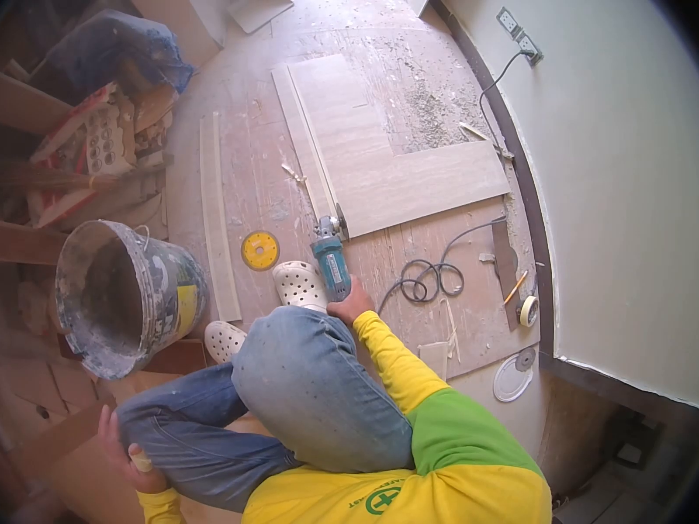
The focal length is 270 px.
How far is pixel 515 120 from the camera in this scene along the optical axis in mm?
683

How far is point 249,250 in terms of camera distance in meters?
0.67

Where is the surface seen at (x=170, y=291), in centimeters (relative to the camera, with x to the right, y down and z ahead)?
(-34.6, 5.8, 44.0)

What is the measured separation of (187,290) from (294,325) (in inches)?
16.11

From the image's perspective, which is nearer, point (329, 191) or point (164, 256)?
point (164, 256)

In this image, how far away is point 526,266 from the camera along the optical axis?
2.429 ft

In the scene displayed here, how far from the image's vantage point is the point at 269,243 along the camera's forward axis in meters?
0.68

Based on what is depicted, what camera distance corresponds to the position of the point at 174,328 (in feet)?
1.54

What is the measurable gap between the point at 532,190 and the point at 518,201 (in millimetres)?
69

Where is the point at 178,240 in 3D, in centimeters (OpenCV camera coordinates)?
(-48.6, -6.4, 65.9)

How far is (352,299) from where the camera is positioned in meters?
0.58

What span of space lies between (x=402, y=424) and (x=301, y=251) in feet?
1.62

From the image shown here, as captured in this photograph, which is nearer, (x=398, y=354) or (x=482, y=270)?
(x=398, y=354)

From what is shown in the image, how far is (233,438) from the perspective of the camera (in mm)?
364

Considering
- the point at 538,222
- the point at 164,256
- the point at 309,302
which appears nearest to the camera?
the point at 164,256

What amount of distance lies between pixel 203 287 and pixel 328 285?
32.3 cm

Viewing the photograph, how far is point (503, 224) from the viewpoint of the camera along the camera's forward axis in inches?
27.97

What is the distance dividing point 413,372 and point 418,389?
0.116ft

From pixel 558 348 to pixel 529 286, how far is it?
0.796 ft

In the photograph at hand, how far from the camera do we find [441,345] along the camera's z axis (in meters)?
0.69

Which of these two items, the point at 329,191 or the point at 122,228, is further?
the point at 329,191

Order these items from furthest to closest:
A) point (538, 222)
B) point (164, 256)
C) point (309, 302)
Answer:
point (538, 222) > point (309, 302) > point (164, 256)

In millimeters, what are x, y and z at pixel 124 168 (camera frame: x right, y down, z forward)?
(-609, -260, 514)
